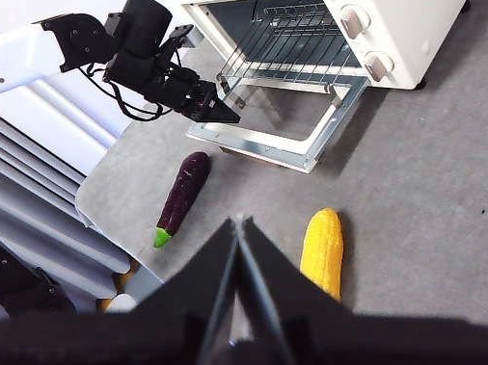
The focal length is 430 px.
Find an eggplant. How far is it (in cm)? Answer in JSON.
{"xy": [179, 196], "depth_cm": 68.2}
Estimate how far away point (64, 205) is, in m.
1.617
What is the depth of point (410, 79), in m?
0.512
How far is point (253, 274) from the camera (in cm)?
9.7
